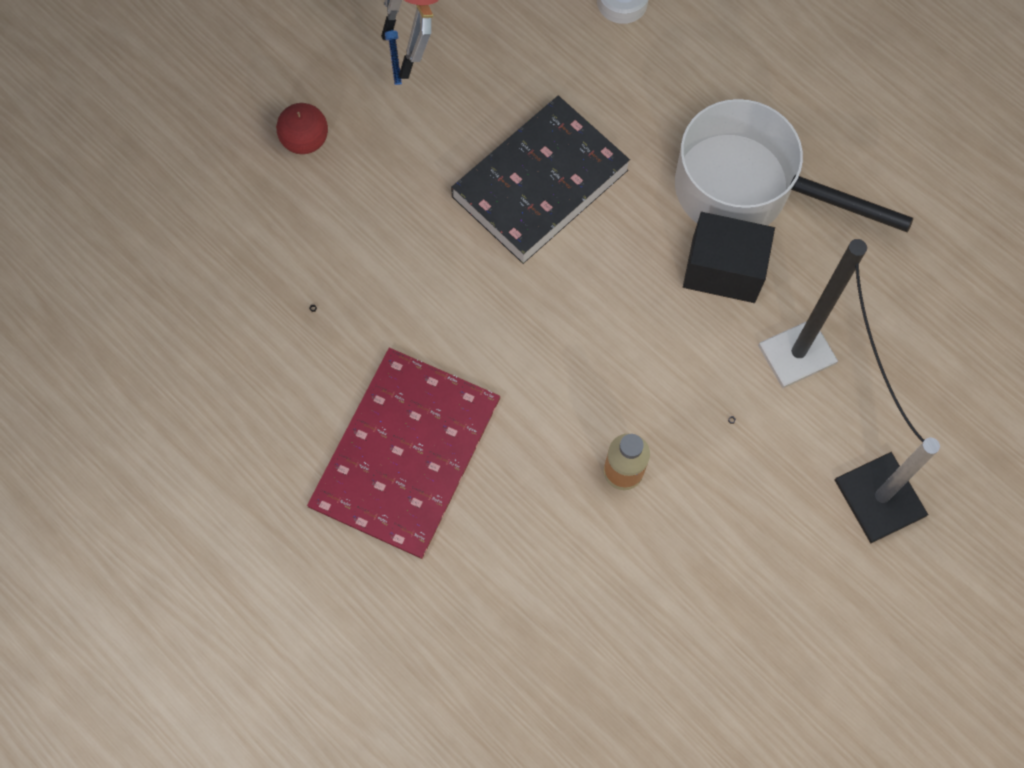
[INFO] range to the book at (404,452): 1.96 m
[INFO] sensor-to-bottle at (626,461) distance: 1.87 m
[INFO] depth reading for the surface at (212,761): 1.83 m
